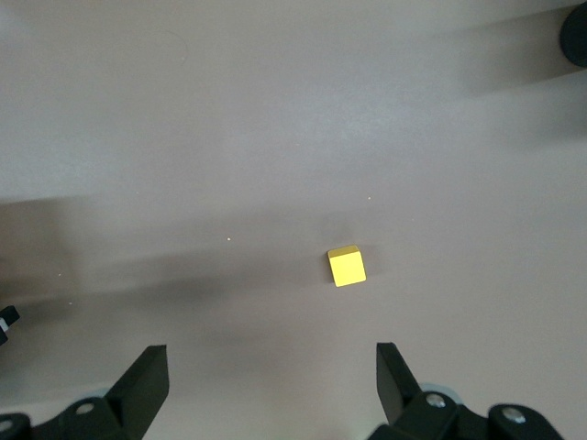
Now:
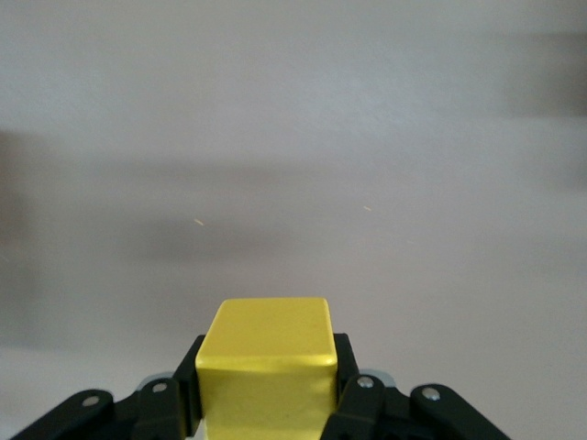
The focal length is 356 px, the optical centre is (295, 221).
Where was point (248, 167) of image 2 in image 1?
[261, 184]
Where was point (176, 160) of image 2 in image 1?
[201, 191]
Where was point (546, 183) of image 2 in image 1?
[517, 145]
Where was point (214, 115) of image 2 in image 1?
[226, 147]
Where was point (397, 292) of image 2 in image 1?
[412, 266]
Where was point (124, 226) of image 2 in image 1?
[167, 255]
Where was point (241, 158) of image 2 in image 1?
[255, 177]
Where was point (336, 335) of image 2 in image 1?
on the gripper
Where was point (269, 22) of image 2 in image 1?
[256, 64]
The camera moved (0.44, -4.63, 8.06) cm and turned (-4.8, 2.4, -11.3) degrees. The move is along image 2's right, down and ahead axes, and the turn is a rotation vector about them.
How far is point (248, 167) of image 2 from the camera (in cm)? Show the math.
Match in image 1: (261, 184)
Lens distortion: small
Without the rotation = (261, 184) rotated by (4.8, -2.4, 11.3) degrees = (256, 146)
Parallax in y = 146 - 167 = -21 px
Pixels from centre = 146 - 221 = -75 px
Depth = (focal length × move down - pixels from centre × move ahead) / parallax = (356 × (-4.63) - (-75) × 8.06) / (-21) = (-1648.28 - (-604.5)) / (-21) = -1043.78 / (-21) = 49.7 cm
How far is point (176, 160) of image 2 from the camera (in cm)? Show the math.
Match in image 1: (201, 191)
Lens distortion: small
Without the rotation = (201, 191) rotated by (4.8, -2.4, 11.3) degrees = (195, 140)
Parallax in y = 140 - 160 = -20 px
Pixels from centre = 140 - 221 = -81 px
Depth = (focal length × move down - pixels from centre × move ahead) / parallax = (356 × (-4.63) - (-81) × 8.06) / (-20) = (-1648.28 - (-652.86)) / (-20) = -995.42 / (-20) = 49.8 cm
